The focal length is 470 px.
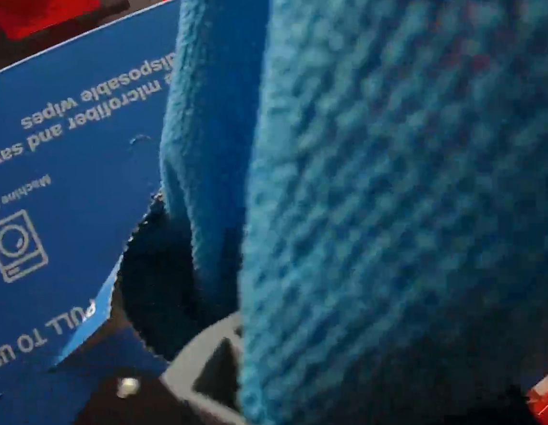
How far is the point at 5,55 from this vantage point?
1.294 feet

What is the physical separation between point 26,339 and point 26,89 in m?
0.075

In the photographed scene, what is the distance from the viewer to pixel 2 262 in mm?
135

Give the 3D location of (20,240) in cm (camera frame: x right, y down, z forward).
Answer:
(-7.5, 0.9, 13.7)

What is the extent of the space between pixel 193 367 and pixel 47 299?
0.243 ft

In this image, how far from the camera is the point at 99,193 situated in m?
0.142

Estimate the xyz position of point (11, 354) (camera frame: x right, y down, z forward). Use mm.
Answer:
(-76, 41, 133)

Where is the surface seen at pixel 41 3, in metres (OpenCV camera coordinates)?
(-0.190, -0.165, 0.355)

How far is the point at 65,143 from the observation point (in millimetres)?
142

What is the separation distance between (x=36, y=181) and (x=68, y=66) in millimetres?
38

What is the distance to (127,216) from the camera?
142mm

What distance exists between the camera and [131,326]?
0.447 feet

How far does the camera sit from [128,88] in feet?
0.481

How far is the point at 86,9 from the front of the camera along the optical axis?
392mm

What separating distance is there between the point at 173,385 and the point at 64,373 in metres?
0.072

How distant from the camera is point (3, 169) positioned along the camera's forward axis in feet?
0.453
